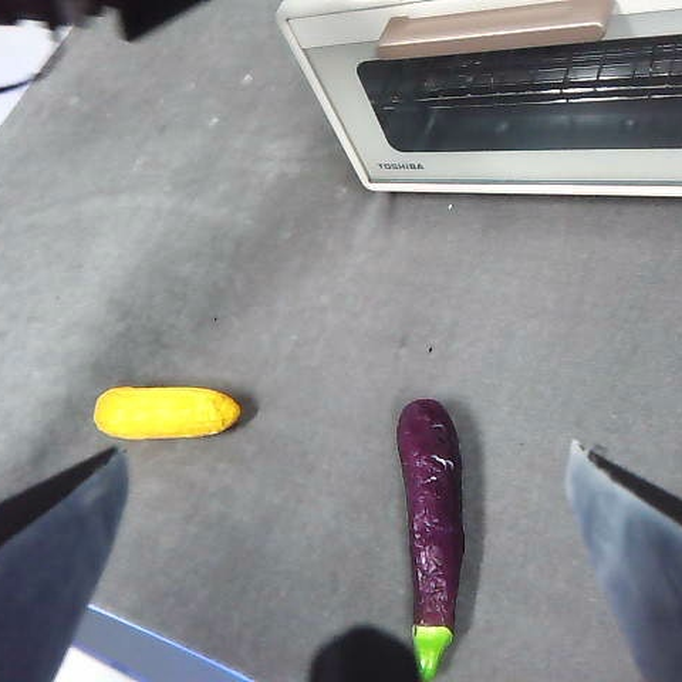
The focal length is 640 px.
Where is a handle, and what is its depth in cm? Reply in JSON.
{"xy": [561, 22], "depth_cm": 33.9}
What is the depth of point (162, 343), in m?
0.598
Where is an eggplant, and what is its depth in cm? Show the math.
Position in the image: (425, 432)
Edge pixels: (424, 399), (444, 650)
Size in the image = √((444 − 424)² + (650 − 399)²) = 252 px
True size ≈ 15.3 cm
Depth = focal length × true size / size in the image = 640 × 15.3 / 252 = 38.9 cm
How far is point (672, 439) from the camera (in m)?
0.395
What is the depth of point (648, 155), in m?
0.429
